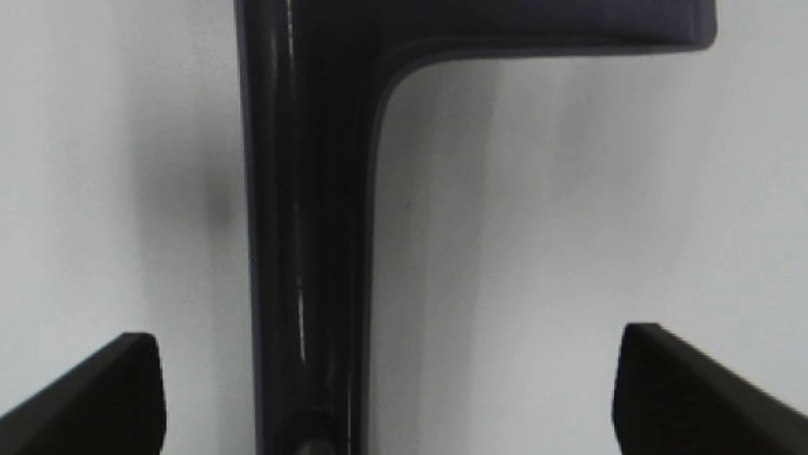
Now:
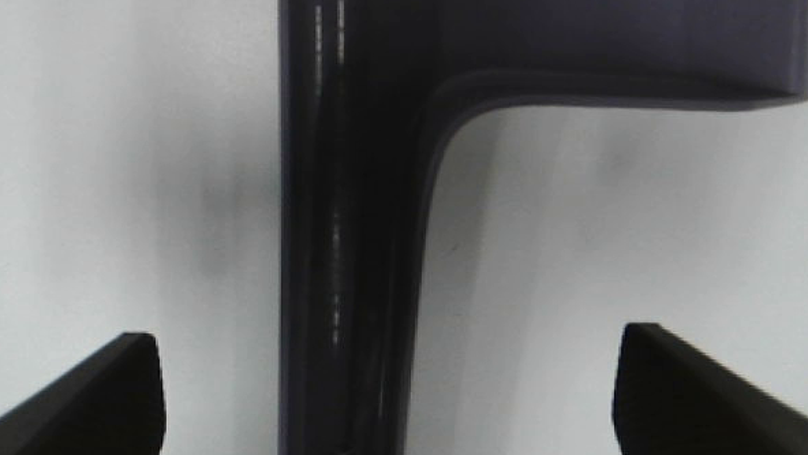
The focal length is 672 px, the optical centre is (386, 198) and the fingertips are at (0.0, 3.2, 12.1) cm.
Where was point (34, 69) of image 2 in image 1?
[33, 67]
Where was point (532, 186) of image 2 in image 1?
[474, 145]
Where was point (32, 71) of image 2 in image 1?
[31, 70]
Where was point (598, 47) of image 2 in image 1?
[523, 13]
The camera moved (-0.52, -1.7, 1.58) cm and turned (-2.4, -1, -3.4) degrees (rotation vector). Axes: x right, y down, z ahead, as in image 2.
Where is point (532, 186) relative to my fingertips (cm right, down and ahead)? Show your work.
Same point in image 1: (474, 145)
Lens distortion: small
With the camera's turn undone = (474, 145) rotated by (2.4, 1, 3.4) degrees = (490, 122)
Shift in y = 122 - 186 = -64 px
Pixels from centre = 122 - 198 = -76 px
Depth = (focal length * move down - pixels from centre * move ahead) / shift = (672 * (-1.7) - (-76) * 1.58) / (-64) = (-1142.4 - (-120.08)) / (-64) = -1022.32 / (-64) = 16.0 cm
Right of the camera = (x - centre x) * depth / focal length = (532 - 386) * 16.0 / 672 = 3.5 cm
Down from the camera = (y - centre y) * depth / focal length = (186 - 198) * 16.0 / 672 = -0.3 cm
From the fingertips = (right, down, depth) - fingertips = (3.5, -0.3, 16.0) - (0.0, 3.2, 12.1) = (3.5, -3.5, 3.9) cm
Is that point where the fingertips would close? no
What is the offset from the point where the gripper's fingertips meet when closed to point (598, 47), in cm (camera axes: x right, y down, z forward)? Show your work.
Same point in image 1: (523, 13)
Lens distortion: small
With the camera's turn undone = (523, 13) rotated by (2.4, 1, 3.4) degrees = (549, -9)
Shift in y = -9 - 47 = -56 px
Pixels from centre = -9 - 198 = -207 px
Depth = (focal length * move down - pixels from centre * move ahead) / shift = (672 * (-1.7) - (-207) * 1.58) / (-56) = (-1142.4 - (-327.06)) / (-56) = -815.34 / (-56) = 14.6 cm
Right of the camera = (x - centre x) * depth / focal length = (598 - 386) * 14.6 / 672 = 4.6 cm
Down from the camera = (y - centre y) * depth / focal length = (47 - 198) * 14.6 / 672 = -3.3 cm
From the fingertips = (right, down, depth) - fingertips = (4.6, -3.3, 14.6) - (0.0, 3.2, 12.1) = (4.6, -6.5, 2.5) cm
Is that point where the fingertips would close? no
